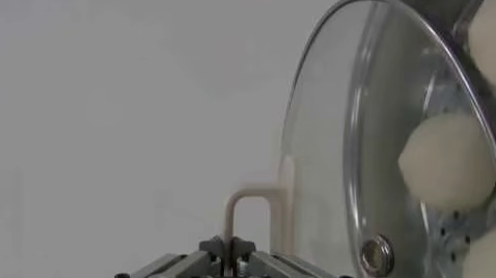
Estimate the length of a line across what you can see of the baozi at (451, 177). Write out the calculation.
Real span ≈ 7.2 cm
Opposite edges: (430, 118), (463, 210)
Apparent span = √((463 - 430)² + (210 - 118)²) = 98 px
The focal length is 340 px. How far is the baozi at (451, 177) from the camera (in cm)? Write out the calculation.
Distance from the camera = focal length × real span / apparent span = 340 × 7.2 / 98 = 25.0 cm
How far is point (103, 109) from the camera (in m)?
0.557
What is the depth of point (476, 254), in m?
0.205
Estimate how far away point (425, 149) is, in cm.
25.5
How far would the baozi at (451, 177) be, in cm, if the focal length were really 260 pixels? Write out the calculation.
Distance from the camera = focal length × real span / apparent span = 260 × 7.2 / 98 = 19.1 cm
